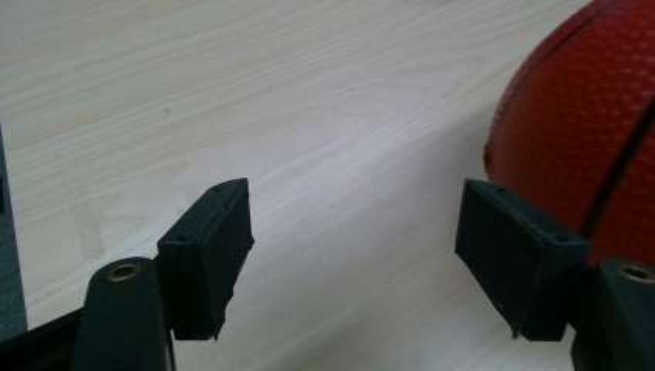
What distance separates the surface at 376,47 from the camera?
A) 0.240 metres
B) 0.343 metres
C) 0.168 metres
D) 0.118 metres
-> A
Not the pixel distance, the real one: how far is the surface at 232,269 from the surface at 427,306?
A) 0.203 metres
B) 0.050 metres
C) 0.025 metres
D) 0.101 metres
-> D
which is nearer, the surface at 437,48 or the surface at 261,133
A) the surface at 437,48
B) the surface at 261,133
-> B
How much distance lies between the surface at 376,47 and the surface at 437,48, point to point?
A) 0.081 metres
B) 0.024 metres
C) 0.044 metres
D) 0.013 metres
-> C
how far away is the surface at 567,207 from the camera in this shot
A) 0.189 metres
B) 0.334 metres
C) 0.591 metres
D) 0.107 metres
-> D
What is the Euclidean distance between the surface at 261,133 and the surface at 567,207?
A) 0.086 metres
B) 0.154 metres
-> B
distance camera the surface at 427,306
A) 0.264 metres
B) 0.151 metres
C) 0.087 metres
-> B
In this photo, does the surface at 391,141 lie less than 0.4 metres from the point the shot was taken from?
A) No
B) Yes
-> B
